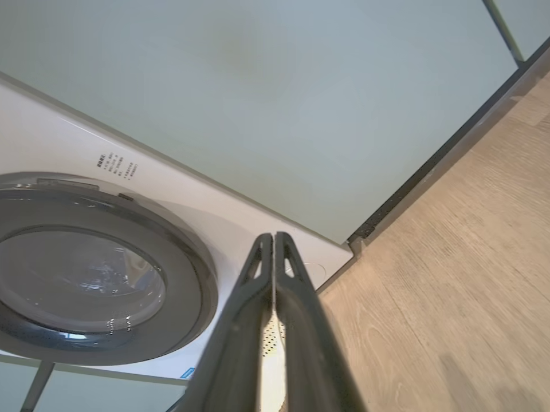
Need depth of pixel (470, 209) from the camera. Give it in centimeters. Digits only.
47.0
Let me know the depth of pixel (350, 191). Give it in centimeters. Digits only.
48.1
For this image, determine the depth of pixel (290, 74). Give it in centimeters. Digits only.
34.6
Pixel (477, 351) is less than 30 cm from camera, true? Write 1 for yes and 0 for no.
0
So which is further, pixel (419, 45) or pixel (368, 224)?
pixel (368, 224)
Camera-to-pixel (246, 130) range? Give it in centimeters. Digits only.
37.5
